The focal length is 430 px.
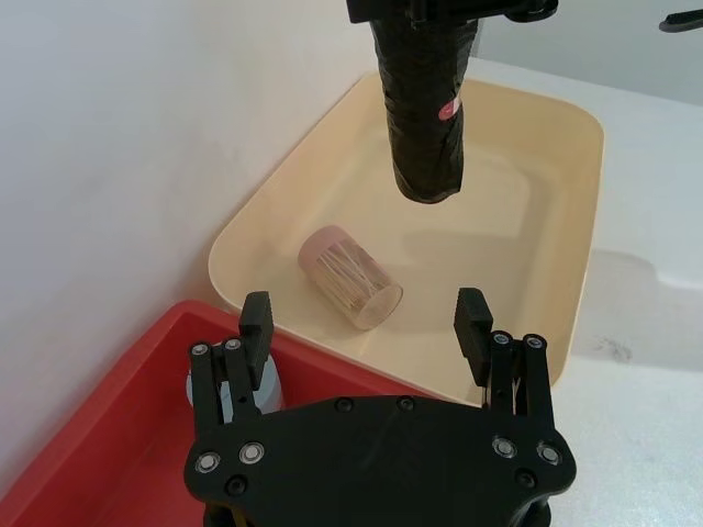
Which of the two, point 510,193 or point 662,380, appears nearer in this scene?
point 662,380

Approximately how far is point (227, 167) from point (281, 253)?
4.16 inches

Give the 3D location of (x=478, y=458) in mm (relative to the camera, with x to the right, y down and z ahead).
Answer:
(31, 47, 104)

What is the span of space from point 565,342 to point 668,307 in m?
0.179

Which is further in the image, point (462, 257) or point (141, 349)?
point (462, 257)

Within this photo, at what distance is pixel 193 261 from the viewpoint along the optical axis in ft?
1.045

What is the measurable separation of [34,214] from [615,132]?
23.53 inches

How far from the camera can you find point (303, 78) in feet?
1.226

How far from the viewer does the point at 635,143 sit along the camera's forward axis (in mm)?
516

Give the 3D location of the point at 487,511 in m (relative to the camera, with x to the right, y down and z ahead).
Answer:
(0.030, 0.054, 0.093)

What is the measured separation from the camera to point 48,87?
19.0 cm

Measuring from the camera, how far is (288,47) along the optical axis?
1.109 feet

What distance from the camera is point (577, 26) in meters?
0.610

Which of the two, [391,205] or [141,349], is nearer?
[141,349]

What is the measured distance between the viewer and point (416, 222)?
1.439 feet

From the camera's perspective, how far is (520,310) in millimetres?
353

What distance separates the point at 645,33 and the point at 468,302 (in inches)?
24.61

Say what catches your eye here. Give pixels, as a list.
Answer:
- bag (422, 111)
